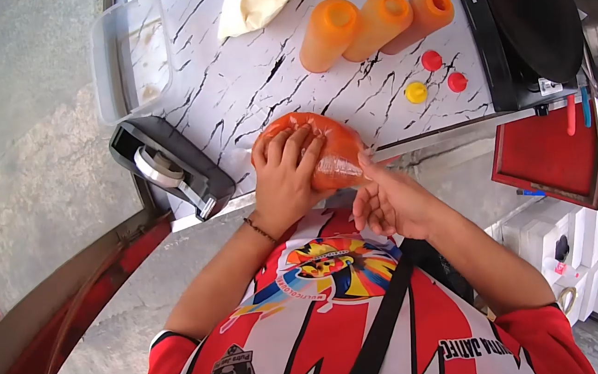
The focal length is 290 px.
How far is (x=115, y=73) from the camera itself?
0.415 meters

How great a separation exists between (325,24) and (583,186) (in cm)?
115.3

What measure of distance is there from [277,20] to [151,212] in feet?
1.259

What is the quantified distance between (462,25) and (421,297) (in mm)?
532

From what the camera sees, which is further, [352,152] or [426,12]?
[352,152]

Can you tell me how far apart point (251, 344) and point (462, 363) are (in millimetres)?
186

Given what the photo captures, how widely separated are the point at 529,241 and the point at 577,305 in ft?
3.108

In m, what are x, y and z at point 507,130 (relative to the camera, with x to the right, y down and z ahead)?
(1.117, -0.324, 1.220)

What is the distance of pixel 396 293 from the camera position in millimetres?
298

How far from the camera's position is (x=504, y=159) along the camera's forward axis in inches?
49.45

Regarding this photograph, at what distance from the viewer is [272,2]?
380 mm

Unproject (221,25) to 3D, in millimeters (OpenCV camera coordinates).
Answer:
(-138, -263, 405)

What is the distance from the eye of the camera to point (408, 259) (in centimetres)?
39.4

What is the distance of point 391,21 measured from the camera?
272 mm

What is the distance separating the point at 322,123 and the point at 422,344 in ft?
1.066

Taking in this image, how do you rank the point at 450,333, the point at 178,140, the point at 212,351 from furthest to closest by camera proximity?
the point at 178,140
the point at 212,351
the point at 450,333

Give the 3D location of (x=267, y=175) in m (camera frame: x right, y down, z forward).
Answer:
(-0.046, -0.017, 0.417)

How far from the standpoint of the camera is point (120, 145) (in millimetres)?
347

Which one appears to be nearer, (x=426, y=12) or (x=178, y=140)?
(x=426, y=12)

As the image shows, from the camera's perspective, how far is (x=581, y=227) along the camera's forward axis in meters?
1.446

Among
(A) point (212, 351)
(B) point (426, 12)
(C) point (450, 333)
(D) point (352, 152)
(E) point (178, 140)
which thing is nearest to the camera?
(C) point (450, 333)

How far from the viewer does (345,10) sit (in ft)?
0.857

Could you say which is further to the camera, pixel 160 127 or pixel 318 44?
pixel 160 127
